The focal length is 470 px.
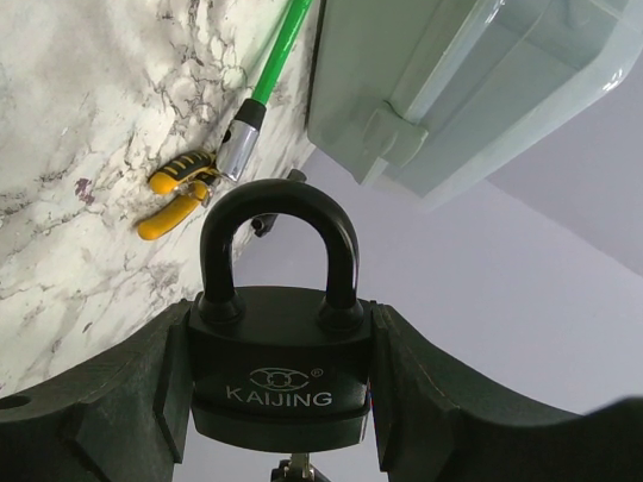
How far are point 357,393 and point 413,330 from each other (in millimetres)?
33

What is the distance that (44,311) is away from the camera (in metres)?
0.25

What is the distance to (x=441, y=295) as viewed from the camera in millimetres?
872

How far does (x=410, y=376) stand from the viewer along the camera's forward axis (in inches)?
3.53

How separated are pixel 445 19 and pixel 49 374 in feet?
1.18

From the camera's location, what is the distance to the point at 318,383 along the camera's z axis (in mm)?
131

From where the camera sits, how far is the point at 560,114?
0.36 metres

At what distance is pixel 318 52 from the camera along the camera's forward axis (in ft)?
1.50

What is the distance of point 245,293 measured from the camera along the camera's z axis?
14.4cm

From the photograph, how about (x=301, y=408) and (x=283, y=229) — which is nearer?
(x=301, y=408)

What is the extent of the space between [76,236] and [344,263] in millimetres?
176

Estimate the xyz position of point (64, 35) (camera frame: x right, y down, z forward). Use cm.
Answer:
(-8.6, -6.9, 15.3)

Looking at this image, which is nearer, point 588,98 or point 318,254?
point 588,98

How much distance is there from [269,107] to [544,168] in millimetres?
575

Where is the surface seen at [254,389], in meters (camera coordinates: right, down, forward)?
(-0.019, 0.042, 0.131)

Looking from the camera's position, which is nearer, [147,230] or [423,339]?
[423,339]

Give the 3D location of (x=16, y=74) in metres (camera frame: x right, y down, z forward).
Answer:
(-0.096, -0.052, 0.143)

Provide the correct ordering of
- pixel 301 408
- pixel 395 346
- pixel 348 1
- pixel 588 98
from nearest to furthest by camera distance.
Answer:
pixel 395 346 < pixel 301 408 < pixel 588 98 < pixel 348 1

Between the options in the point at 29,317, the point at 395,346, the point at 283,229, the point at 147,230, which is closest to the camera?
the point at 395,346

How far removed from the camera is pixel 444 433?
66 mm

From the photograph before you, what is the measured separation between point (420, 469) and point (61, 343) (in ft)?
0.96

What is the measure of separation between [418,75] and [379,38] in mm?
43

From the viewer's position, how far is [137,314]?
42.6 cm
